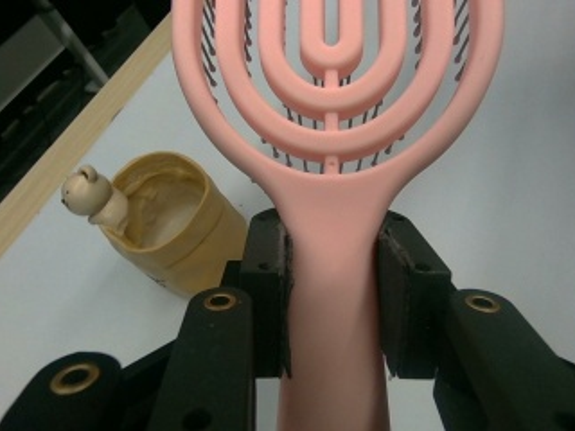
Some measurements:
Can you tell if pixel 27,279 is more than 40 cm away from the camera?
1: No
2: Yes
1
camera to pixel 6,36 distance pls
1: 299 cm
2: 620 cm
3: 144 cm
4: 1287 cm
3
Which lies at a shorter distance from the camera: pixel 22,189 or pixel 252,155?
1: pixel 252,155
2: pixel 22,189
1
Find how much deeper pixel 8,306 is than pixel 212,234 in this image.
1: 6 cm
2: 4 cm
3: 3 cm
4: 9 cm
4
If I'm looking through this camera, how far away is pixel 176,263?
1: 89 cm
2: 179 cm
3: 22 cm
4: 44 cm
3
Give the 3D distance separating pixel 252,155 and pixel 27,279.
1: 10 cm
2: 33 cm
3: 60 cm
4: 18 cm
2
